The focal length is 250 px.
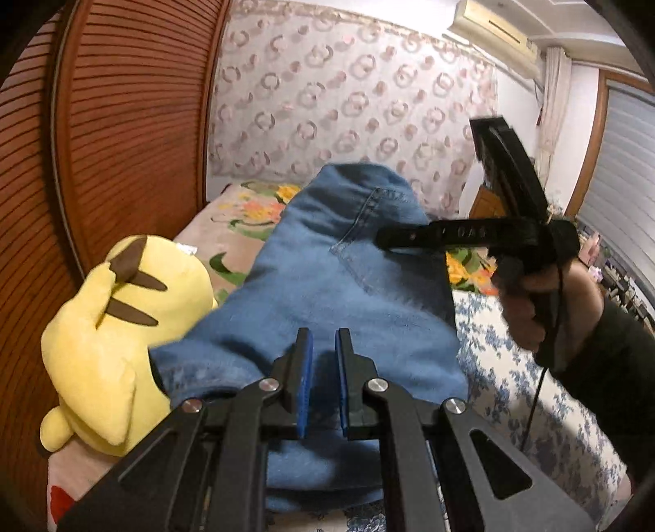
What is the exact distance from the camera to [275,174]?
186.4 cm

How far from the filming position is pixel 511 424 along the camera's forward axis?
7.17 inches

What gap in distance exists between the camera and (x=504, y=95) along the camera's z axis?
133.3 centimetres

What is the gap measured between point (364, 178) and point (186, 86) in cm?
84.6

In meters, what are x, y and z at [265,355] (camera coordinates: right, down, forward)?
(-0.031, 0.042, 0.120)

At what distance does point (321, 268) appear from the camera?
0.169 meters

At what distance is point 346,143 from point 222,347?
6.277 feet

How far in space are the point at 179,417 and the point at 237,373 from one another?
2.03 inches

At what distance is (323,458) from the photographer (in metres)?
0.088

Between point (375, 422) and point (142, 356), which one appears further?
point (142, 356)

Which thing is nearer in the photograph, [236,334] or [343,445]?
[343,445]

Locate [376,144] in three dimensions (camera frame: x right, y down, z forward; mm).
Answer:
(383, -979, 1735)

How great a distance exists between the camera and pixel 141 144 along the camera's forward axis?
19.16 inches

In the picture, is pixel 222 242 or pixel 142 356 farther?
pixel 222 242

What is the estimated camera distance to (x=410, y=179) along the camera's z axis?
1876 millimetres

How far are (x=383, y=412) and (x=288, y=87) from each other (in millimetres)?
1968

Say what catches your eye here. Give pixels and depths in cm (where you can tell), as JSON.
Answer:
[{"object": "blue denim pants", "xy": [328, 287], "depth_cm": 16.0}, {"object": "reddish-brown slatted wooden wardrobe door", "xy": [123, 123]}]

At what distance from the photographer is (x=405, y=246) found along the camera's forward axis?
6.82 inches
